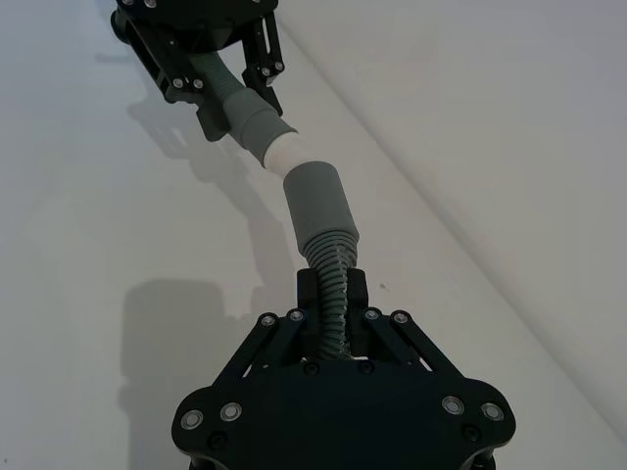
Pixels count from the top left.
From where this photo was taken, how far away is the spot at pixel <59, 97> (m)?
It's 0.31 metres away.

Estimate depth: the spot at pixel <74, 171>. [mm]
Somewhere near 275 millimetres.

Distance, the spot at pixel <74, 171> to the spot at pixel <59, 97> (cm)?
Looks like 8 centimetres.

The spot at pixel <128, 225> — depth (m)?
I'd estimate 0.27 metres.

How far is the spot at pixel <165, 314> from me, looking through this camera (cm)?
I'd estimate 24 centimetres.

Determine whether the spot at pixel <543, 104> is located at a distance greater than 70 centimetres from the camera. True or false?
False.

